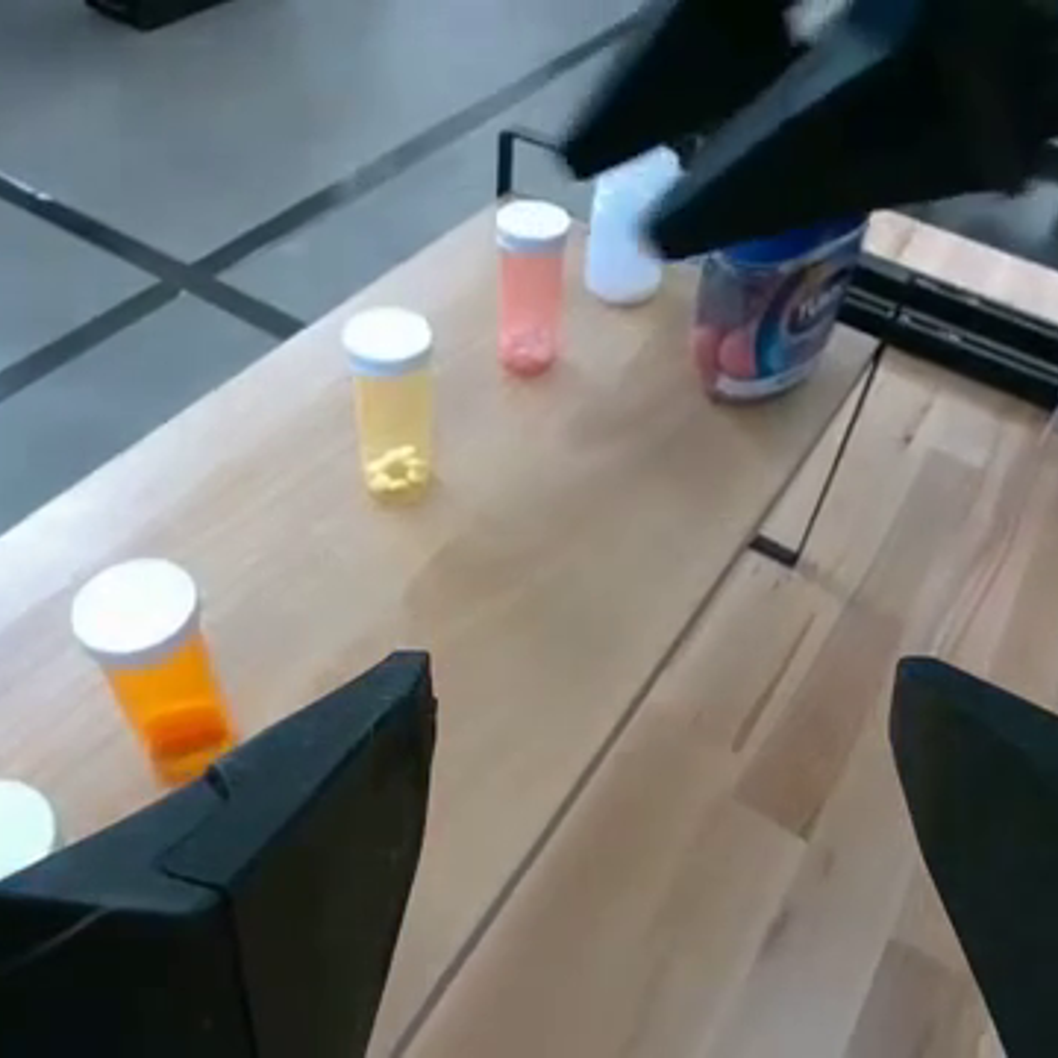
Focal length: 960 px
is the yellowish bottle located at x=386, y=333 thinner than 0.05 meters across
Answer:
Yes.
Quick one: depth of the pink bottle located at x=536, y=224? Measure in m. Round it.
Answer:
0.34 meters.
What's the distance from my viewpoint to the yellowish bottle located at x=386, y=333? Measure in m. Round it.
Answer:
0.29 meters.
